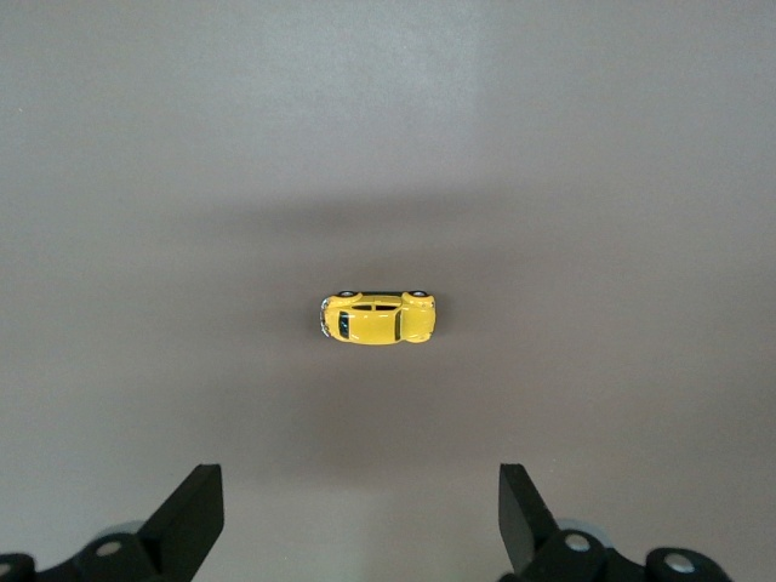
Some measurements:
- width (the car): 2 in
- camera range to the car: 17 in
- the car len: 4 in
